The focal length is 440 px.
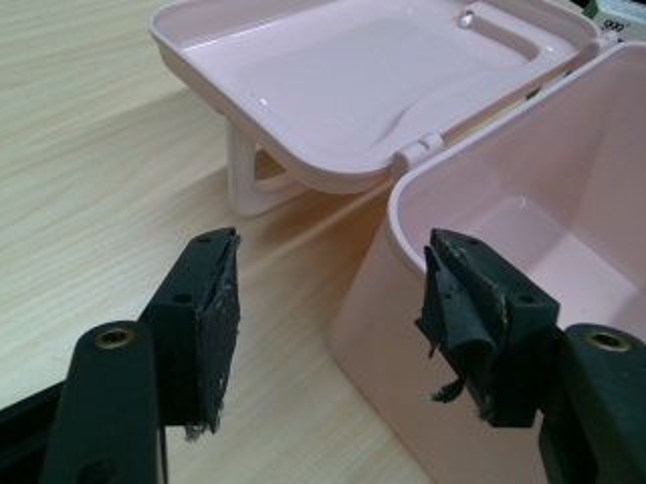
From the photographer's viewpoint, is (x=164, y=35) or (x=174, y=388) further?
(x=164, y=35)

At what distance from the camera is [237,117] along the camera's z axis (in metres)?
0.195

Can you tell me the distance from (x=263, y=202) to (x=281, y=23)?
0.108 m

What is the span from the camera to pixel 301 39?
254 mm

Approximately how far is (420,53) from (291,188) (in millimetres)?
112

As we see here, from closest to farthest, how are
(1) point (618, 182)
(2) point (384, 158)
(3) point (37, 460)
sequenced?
(3) point (37, 460) → (2) point (384, 158) → (1) point (618, 182)

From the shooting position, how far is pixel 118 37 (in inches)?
14.21

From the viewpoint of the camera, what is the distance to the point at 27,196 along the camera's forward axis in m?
0.265

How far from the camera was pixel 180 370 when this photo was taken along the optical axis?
2.89 inches

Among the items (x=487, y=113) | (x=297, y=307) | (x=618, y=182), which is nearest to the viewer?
(x=487, y=113)

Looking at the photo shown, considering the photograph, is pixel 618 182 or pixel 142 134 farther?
pixel 142 134

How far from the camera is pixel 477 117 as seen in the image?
0.205 meters

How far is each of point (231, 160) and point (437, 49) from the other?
14.5 centimetres

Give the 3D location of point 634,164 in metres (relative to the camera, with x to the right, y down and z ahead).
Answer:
(0.188, -0.047, 0.275)

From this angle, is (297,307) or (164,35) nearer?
(164,35)

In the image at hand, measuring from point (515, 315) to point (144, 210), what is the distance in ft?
0.823

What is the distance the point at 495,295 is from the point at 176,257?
219 millimetres

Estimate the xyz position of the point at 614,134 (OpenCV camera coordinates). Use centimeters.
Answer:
(17.6, -6.5, 27.4)

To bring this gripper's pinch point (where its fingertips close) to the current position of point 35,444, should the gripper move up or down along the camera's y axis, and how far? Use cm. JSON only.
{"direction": "down", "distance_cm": 2.3}

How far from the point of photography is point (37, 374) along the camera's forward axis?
0.213 metres

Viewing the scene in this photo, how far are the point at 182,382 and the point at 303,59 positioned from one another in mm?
211

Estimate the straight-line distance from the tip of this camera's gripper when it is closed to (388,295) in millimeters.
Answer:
61

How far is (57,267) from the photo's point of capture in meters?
0.245

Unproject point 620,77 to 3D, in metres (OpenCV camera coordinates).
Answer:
(0.165, -0.091, 0.252)

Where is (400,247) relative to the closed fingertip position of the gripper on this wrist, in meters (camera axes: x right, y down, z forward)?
(0.022, -0.006, 0.029)

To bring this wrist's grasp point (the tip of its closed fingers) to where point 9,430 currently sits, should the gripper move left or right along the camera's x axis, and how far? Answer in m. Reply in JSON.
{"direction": "left", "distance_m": 0.049}

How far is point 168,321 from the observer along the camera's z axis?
2.83 inches
